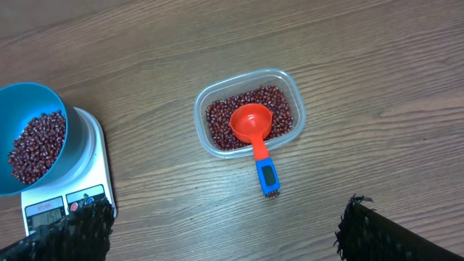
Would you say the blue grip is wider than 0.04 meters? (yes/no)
No.
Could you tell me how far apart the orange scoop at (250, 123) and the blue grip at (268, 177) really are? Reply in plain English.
Somewhere around 0.109 meters.
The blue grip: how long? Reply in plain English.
That's around 0.041 meters.
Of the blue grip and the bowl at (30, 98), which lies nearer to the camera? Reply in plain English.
Pretty sure it's the blue grip.
